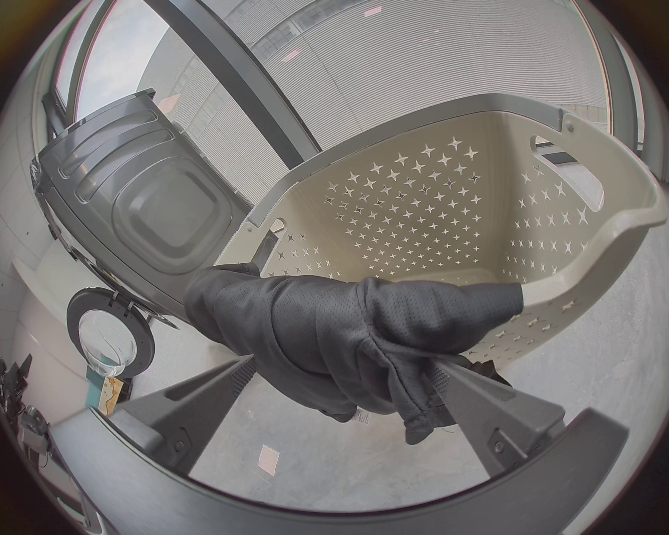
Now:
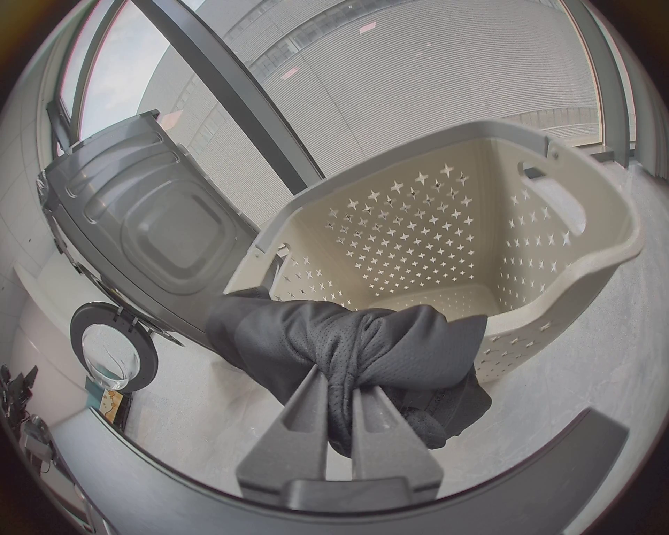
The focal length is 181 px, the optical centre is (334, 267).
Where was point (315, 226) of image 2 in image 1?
[313, 201]
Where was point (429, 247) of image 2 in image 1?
[433, 226]
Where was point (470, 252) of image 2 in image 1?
[476, 234]
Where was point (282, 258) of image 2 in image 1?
[276, 233]
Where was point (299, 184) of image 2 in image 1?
[298, 161]
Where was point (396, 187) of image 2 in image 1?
[401, 160]
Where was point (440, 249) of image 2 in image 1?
[445, 229]
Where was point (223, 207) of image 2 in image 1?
[218, 185]
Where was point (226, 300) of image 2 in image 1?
[210, 272]
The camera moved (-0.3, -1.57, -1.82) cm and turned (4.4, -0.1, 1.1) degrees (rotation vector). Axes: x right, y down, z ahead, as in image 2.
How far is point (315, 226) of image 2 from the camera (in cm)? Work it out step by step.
Match in image 1: (313, 201)
Lens distortion: small
With the camera's turn undone = (313, 201) rotated by (-4.4, 0.1, -1.1) degrees = (313, 217)
Disparity in y = 217 - 226 = -9 px, too small to triangulate
Estimated depth ≈ 34.9 cm
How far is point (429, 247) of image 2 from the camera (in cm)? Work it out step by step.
Match in image 1: (433, 226)
Lens distortion: too large to triangulate
Estimated depth ≈ 33.5 cm
